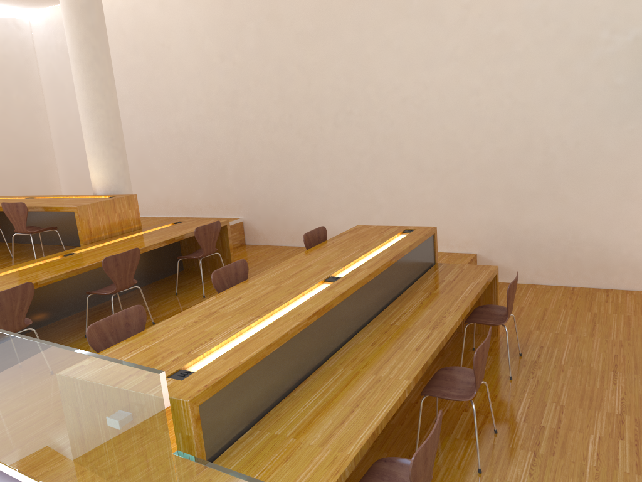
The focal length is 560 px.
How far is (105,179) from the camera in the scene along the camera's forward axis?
6.23 metres

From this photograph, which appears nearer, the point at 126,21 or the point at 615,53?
the point at 615,53

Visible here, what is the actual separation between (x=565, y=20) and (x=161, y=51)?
16.7ft

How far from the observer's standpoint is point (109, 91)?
6.12 meters

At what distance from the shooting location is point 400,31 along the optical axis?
599 cm

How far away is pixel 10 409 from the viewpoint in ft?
8.86

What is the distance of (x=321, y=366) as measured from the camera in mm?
3022

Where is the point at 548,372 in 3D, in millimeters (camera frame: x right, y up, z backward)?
(1635, -945, -3999)

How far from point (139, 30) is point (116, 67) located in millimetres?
705

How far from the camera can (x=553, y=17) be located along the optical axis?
527 cm

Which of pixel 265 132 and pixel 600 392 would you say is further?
pixel 265 132

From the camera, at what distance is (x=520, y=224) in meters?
5.86

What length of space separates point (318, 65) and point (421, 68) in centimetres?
127

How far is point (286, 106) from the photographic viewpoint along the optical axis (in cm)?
687

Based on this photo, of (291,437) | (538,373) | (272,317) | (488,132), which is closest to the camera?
(291,437)

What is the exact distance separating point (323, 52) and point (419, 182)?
189 cm

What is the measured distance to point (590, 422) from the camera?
3.34 meters

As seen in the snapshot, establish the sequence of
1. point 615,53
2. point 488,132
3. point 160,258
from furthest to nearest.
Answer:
point 160,258, point 488,132, point 615,53

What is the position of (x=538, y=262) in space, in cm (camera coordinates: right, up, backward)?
(229, -23, -586)

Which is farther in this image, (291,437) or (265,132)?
(265,132)

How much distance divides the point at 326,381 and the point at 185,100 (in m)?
5.73

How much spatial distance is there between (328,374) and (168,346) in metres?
0.83

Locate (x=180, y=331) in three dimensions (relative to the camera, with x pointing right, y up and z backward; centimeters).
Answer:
(-72, -46, -286)
